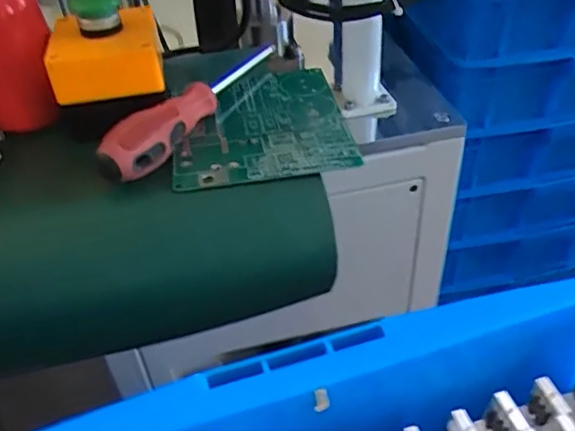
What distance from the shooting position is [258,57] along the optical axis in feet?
1.580

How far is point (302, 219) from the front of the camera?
37.7 centimetres

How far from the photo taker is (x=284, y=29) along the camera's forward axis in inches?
27.80

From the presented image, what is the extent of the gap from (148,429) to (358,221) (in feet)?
1.277

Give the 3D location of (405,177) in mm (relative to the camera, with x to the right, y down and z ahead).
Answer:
(124, -40, 623)

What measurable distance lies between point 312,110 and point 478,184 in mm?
531

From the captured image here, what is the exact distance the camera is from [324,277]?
39.9 centimetres

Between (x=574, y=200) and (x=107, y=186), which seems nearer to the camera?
(x=107, y=186)

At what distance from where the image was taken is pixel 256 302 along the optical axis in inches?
15.59

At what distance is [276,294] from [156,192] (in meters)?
0.104

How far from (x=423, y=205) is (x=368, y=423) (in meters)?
0.357

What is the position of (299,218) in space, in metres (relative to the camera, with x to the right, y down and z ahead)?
(0.008, 0.002, 0.377)

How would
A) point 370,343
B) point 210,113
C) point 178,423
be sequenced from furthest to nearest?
point 210,113
point 370,343
point 178,423

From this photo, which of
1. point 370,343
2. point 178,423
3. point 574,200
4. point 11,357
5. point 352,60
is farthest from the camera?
point 574,200

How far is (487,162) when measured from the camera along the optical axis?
87.6cm

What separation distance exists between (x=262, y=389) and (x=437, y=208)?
15.95 inches

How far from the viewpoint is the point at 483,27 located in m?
0.724

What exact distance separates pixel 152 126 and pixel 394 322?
193 millimetres

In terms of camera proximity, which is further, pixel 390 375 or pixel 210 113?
pixel 210 113

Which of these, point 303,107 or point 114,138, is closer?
point 114,138

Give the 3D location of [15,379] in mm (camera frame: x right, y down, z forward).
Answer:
(-178, 107, 388)

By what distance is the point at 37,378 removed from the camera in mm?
393

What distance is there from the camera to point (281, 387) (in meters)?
0.326
